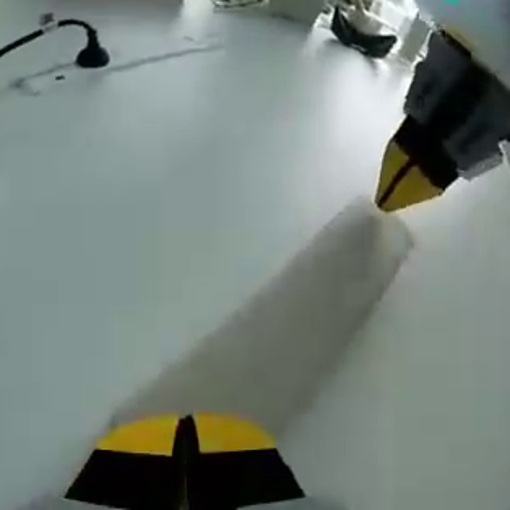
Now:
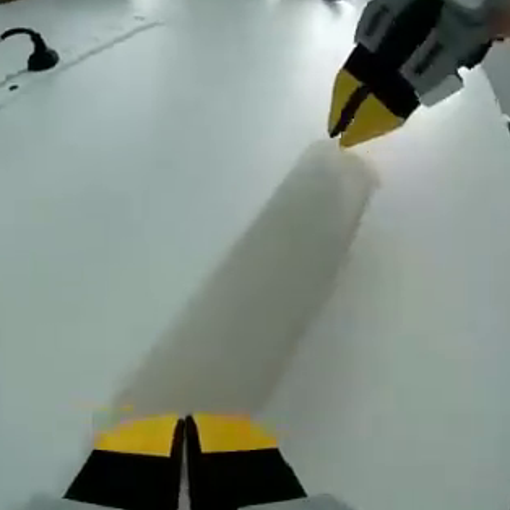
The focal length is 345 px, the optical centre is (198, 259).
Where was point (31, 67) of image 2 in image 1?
[79, 62]
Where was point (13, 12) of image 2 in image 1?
[66, 6]
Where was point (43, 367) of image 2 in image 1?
[49, 368]
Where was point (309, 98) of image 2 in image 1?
[344, 149]
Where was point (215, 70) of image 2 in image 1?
[258, 105]
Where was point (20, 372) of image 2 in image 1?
[23, 368]
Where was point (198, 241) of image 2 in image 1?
[228, 268]
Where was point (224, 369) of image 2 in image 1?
[239, 400]
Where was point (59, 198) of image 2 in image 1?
[91, 198]
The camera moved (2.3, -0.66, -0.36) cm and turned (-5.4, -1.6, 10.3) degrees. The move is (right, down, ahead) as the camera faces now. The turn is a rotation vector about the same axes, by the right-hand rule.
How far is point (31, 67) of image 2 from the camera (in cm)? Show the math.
Same point in image 1: (79, 62)
Lens distortion: too large to triangulate
Depth by eye ~ 31.0 cm
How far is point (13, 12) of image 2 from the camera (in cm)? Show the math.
Same point in image 1: (66, 6)
Lens distortion: too large to triangulate
Depth by eye ~ 44.4 cm
